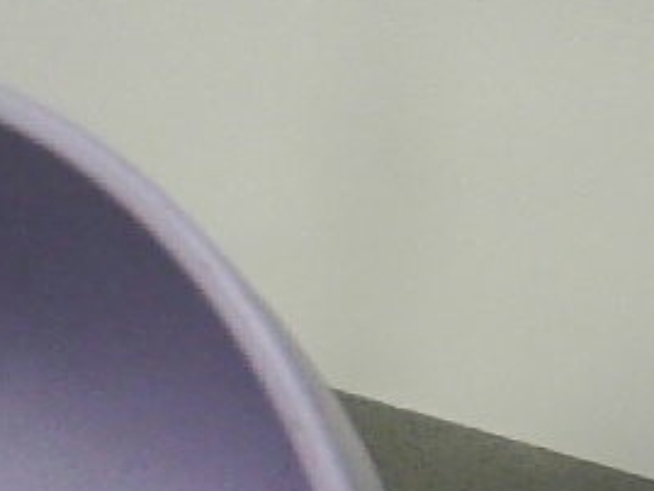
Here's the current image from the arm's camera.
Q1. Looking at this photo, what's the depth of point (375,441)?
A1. I'd say 0.681 m.

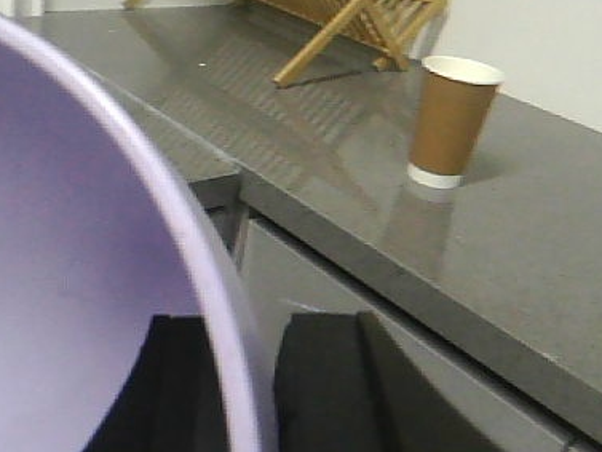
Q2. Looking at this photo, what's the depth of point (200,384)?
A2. I'd say 0.097 m.

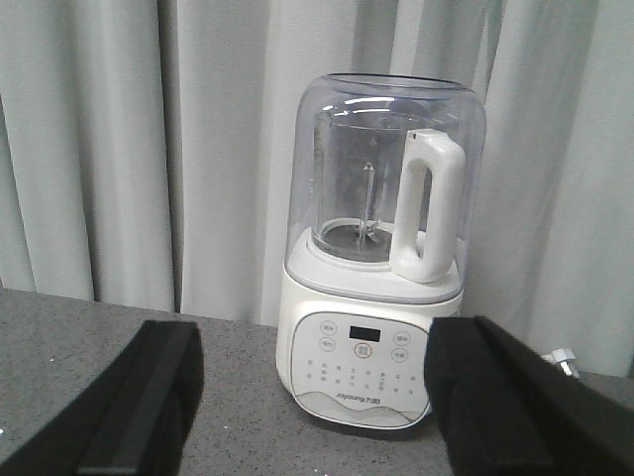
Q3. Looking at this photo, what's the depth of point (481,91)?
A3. I'd say 0.601 m.

